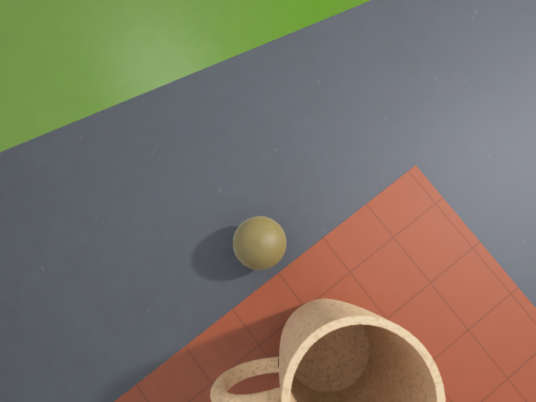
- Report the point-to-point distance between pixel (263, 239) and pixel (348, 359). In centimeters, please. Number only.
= 12
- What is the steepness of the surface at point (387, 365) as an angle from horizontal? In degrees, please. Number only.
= 87
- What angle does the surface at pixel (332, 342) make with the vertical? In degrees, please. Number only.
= 90
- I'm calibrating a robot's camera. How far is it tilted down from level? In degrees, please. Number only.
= 82
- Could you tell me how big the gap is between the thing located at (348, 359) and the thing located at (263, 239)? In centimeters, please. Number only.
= 4
